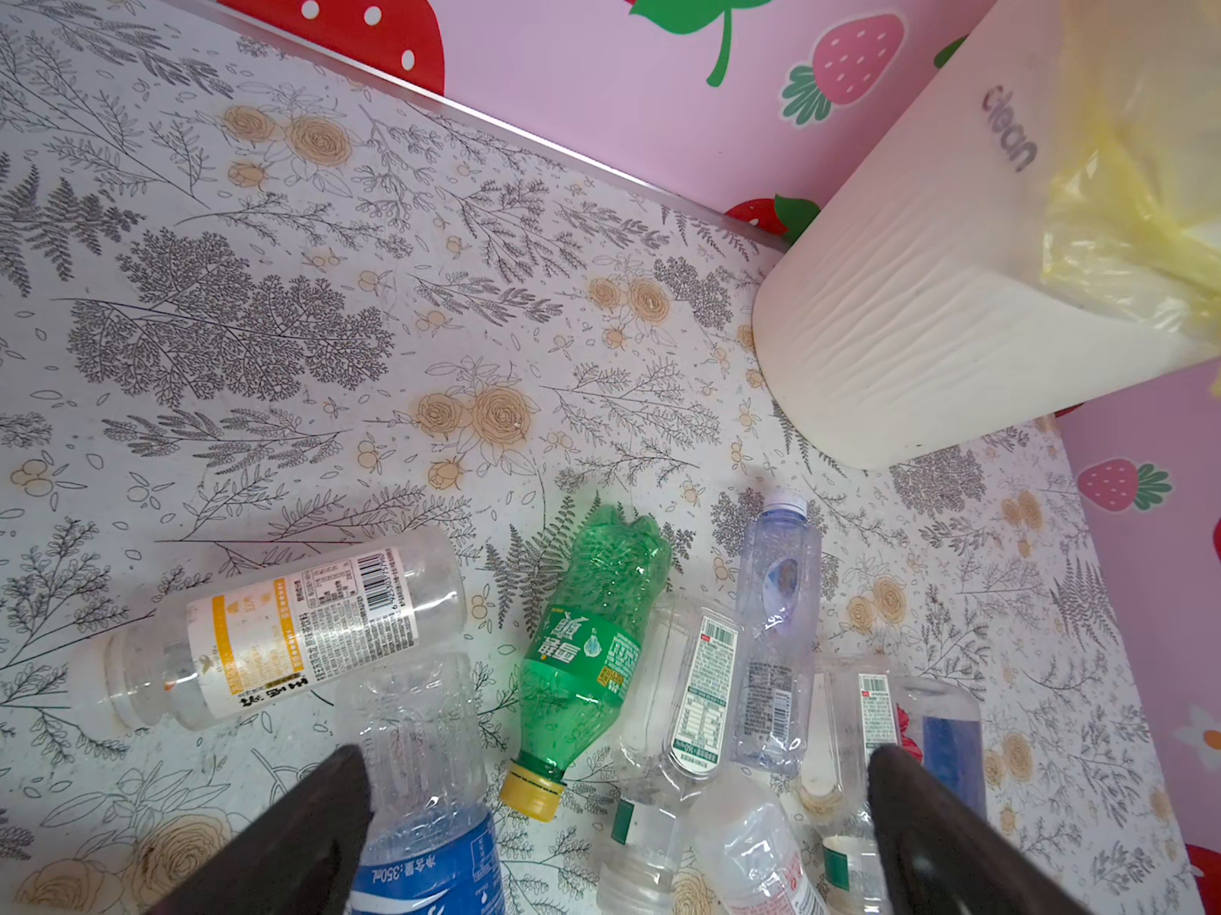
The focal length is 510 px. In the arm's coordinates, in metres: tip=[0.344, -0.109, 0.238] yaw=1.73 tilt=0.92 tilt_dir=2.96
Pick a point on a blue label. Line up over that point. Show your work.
Blue label: at (448, 881)
Spot straight below the gripper: (466, 733)
Gap right in the picture ≈ -0.004 m
Gap up in the picture ≈ -0.053 m
Picture right, in the arm's axes = (cos(yaw), sin(yaw)) = (cos(1.73), sin(1.73)) = (-0.159, 0.987)
Picture up, in the arm's axes = (-sin(yaw), cos(yaw)) = (-0.987, -0.159)
Move = gap right · picture right + gap up · picture up = -0.004 · (-0.159, 0.987) + (-0.053) · (-0.987, -0.159) = (0.053, 0.004) m
New position = tip + move = (0.344, -0.109) + (0.053, 0.004) = (0.397, -0.105) m
Length of the move = √(0.053² + 0.004²) = 0.053 m
Lined up before moving (within 0.02 m)? 0.053 ≥ 0.02, so no
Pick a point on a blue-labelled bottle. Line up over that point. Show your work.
Blue-labelled bottle: at (412, 783)
Spot straight below the gripper: (466, 733)
Gap right in the picture ≈ -0.023 m
Gap up in the picture ≈ -0.017 m
Picture right, in the arm's axes = (cos(yaw), sin(yaw)) = (cos(1.73), sin(1.73)) = (-0.159, 0.987)
Picture up, in the arm's axes = (-sin(yaw), cos(yaw)) = (-0.987, -0.159)
Move = gap right · picture right + gap up · picture up = -0.023 · (-0.159, 0.987) + (-0.017) · (-0.987, -0.159) = (0.020, -0.020) m
New position = tip + move = (0.344, -0.109) + (0.020, -0.020) = (0.364, -0.129) m
Length of the move = √(0.020² + (-0.020)²) = 0.028 m
Lined up before moving (within 0.02 m)? 0.028 ≥ 0.02, so no
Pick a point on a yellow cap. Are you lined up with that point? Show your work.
Yellow cap: at (529, 792)
Spot straight below the gripper: (466, 733)
Gap right in the picture ≈ 0.033 m
Gap up in the picture ≈ -0.026 m
Picture right, in the arm's axes = (cos(yaw), sin(yaw)) = (cos(1.73), sin(1.73)) = (-0.159, 0.987)
Picture up, in the arm's axes = (-sin(yaw), cos(yaw)) = (-0.987, -0.159)
Move = gap right · picture right + gap up · picture up = 0.033 · (-0.159, 0.987) + (-0.026) · (-0.987, -0.159) = (0.020, 0.037) m
New position = tip + move = (0.344, -0.109) + (0.020, 0.037) = (0.364, -0.072) m
Length of the move = √(0.020² + 0.037²) = 0.042 m
Lined up (within 0.02 m)? 0.042 ≥ 0.02, so no
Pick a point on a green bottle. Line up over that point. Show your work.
Green bottle: at (580, 662)
Spot straight below the gripper: (466, 733)
Gap right in the picture ≈ 0.053 m
Gap up in the picture ≈ 0.031 m
Picture right, in the arm's axes = (cos(yaw), sin(yaw)) = (cos(1.73), sin(1.73)) = (-0.159, 0.987)
Picture up, in the arm's axes = (-sin(yaw), cos(yaw)) = (-0.987, -0.159)
Move = gap right · picture right + gap up · picture up = 0.053 · (-0.159, 0.987) + 0.031 · (-0.987, -0.159) = (-0.039, 0.047) m
New position = tip + move = (0.344, -0.109) + (-0.039, 0.047) = (0.305, -0.062) m
Length of the move = √((-0.039)² + 0.047²) = 0.061 m
Lined up before moving (within 0.02 m)? 0.061 ≥ 0.02, so no
